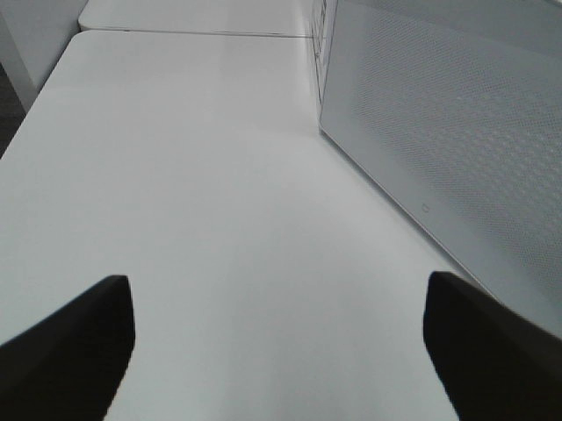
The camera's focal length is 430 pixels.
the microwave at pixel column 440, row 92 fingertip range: 286 millimetres
